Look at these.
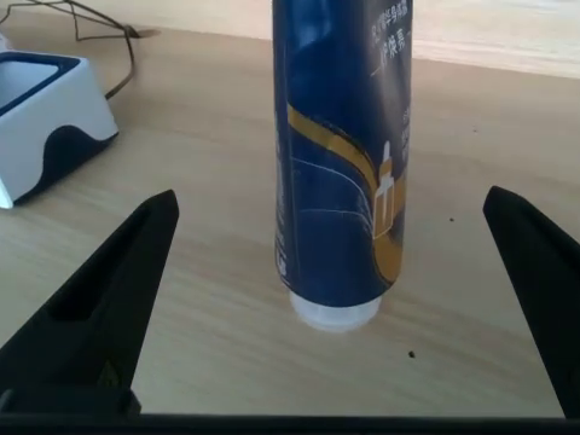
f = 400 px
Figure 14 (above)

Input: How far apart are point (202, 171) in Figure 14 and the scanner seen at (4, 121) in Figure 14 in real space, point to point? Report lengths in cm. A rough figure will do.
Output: 12
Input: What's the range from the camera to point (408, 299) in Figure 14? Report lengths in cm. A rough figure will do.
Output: 19
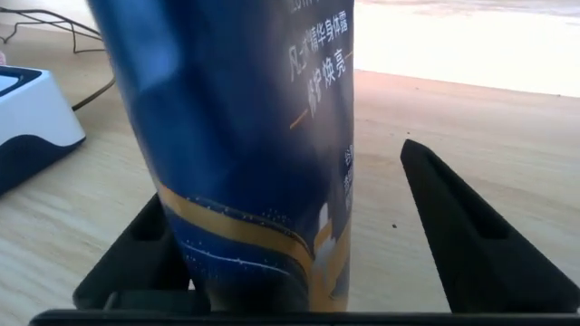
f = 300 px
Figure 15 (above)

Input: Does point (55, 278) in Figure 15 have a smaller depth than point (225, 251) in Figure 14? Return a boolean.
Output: true
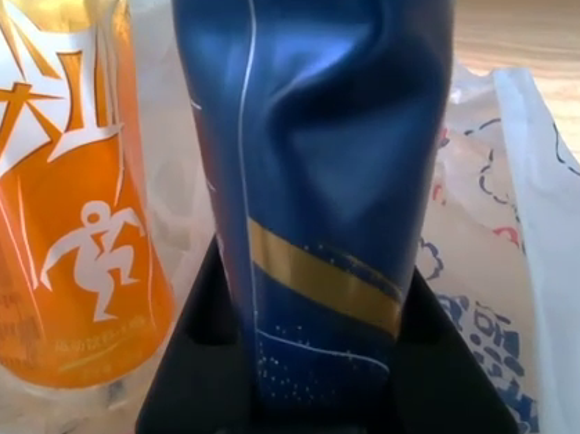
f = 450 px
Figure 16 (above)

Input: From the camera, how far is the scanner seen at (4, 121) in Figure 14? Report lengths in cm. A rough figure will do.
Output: 25
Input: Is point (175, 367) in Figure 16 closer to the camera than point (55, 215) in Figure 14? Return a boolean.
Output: true
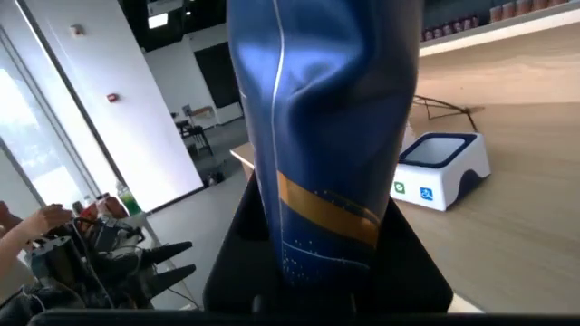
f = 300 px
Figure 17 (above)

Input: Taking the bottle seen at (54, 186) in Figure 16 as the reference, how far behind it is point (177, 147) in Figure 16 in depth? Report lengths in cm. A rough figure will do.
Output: 11
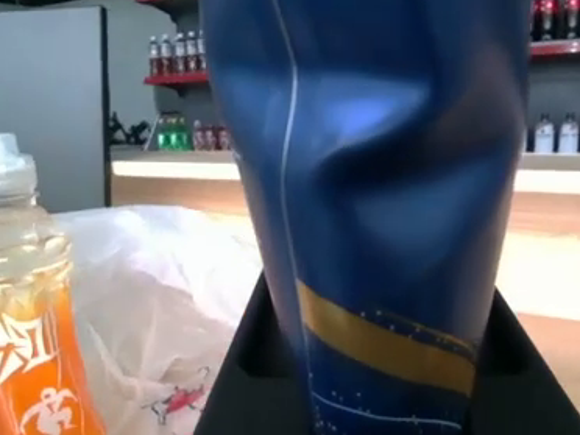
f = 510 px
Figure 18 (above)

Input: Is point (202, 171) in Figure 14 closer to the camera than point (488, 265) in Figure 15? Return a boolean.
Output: false
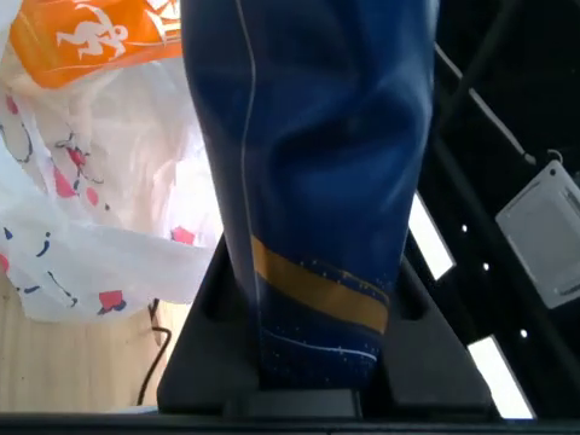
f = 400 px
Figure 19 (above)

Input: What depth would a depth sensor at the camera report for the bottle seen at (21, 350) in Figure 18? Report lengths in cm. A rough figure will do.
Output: 30
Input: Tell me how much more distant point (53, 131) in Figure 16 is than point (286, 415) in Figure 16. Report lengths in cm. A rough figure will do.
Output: 5
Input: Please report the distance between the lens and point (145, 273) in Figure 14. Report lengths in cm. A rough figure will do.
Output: 10
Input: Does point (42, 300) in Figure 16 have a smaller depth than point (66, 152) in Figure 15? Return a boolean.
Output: true
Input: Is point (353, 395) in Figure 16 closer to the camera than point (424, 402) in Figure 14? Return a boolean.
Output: true
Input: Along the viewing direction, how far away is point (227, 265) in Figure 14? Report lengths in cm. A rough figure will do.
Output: 21
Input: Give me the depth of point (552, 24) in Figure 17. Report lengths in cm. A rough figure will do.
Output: 40
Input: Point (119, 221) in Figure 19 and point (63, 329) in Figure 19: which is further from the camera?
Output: point (119, 221) in Figure 19
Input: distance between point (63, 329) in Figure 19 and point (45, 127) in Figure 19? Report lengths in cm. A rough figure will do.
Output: 14
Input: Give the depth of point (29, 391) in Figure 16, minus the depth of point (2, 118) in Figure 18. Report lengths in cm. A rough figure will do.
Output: -56
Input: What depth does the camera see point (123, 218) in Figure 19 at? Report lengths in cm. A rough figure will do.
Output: 33
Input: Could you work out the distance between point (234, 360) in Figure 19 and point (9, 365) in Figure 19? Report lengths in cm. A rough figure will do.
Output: 16
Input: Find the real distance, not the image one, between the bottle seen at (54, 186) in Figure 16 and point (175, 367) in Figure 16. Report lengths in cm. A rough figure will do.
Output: 7
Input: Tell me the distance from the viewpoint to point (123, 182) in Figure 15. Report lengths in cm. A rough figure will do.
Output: 22
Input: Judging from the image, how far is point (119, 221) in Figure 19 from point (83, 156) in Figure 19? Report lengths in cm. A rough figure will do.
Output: 6
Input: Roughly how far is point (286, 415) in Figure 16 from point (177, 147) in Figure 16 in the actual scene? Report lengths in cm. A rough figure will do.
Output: 19
